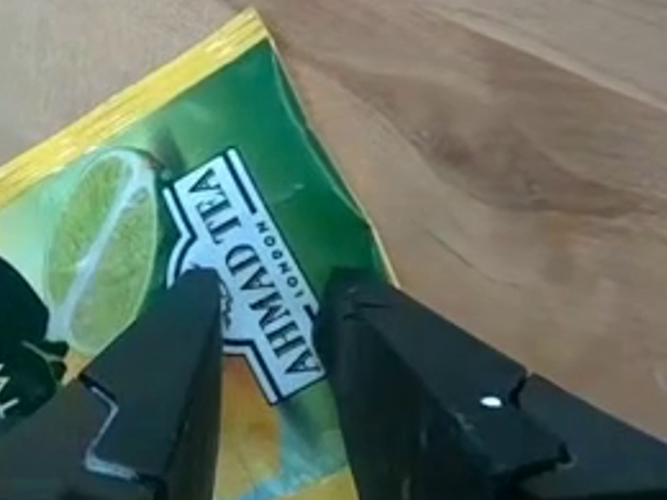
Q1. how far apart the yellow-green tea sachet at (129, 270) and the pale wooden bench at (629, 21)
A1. Estimated: 6.7 cm.

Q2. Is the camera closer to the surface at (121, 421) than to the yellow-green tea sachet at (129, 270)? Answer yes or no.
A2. Yes.

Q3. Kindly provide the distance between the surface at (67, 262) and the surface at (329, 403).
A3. They're about 3.9 cm apart.

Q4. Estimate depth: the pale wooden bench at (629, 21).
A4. About 9.6 cm.

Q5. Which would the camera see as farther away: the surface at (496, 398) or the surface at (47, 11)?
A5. It would be the surface at (47, 11).

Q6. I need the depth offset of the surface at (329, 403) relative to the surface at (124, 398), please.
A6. Roughly 3.5 cm farther from the camera.

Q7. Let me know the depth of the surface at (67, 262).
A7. Its depth is about 11.0 cm.

